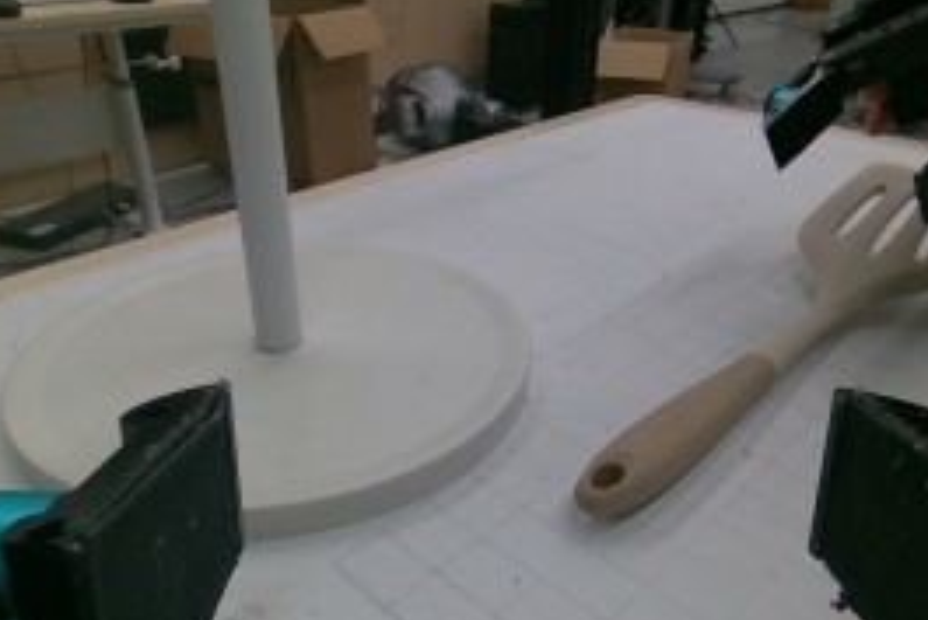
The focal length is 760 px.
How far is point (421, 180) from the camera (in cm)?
53.1
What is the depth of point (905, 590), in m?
0.08
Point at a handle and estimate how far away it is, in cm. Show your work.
Location: (667, 443)
Edges: (656, 410), (698, 462)
Span in pixels = √((698 − 656)² + (462 − 410)²) = 67 px
Actual span ≈ 2.2 cm
Depth = focal length × actual span / span in pixels = 760 × 2.2 / 67 = 25.0 cm
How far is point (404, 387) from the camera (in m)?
0.29
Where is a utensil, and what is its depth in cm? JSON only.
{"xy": [863, 239], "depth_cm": 37.3}
